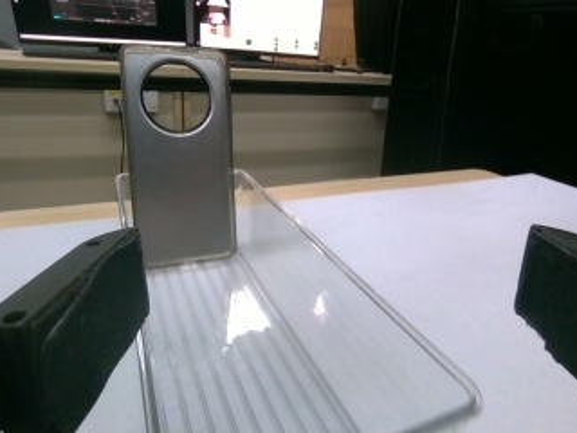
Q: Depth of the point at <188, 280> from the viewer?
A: Around 30 centimeters.
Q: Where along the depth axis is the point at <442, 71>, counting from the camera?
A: Around 147 centimeters.
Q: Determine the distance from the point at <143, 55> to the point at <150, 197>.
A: Around 10 centimeters.
